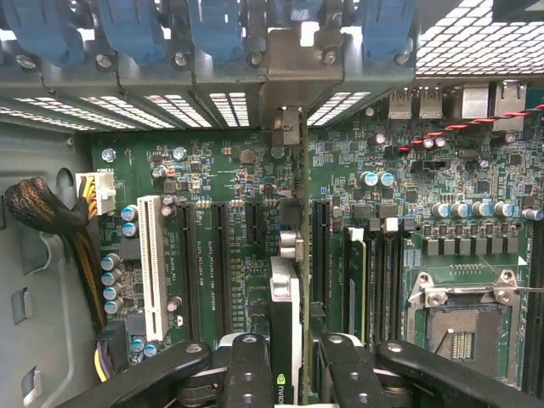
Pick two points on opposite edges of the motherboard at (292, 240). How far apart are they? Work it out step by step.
True span: about 27.6 cm
Endpoints: (100, 231), (531, 252)
Span in the image = sqrt((531 - 100)^2 + (252 - 231)^2) = 432 px
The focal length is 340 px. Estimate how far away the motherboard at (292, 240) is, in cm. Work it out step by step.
Depth = focal length * true span / span in the image = 340 * 27.6 / 432 = 21.7 cm
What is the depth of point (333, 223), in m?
0.209
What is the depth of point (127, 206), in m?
0.198
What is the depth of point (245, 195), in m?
0.205
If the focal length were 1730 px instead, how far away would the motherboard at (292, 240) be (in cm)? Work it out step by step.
Depth = focal length * true span / span in the image = 1730 * 27.6 / 432 = 110.5 cm
